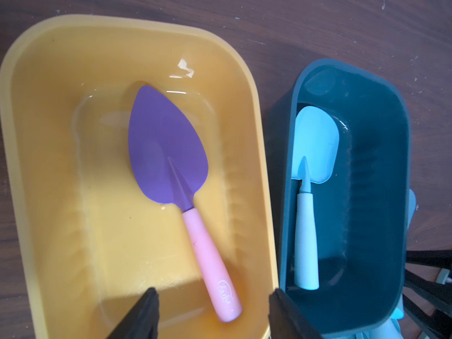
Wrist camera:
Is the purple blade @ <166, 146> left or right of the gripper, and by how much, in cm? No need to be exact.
left by 4 centimeters
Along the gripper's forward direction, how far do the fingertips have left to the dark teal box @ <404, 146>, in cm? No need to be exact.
roughly 14 centimeters
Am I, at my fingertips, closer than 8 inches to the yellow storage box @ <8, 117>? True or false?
true
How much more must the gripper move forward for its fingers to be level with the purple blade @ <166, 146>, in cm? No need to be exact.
roughly 11 centimeters
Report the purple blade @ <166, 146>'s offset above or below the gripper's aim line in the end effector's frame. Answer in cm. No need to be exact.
up by 3 centimeters
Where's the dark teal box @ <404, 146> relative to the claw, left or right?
right
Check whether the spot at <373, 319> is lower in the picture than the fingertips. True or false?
true
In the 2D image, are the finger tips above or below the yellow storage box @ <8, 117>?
below
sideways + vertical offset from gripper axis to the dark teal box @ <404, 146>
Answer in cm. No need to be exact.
right by 22 centimeters, then up by 2 centimeters
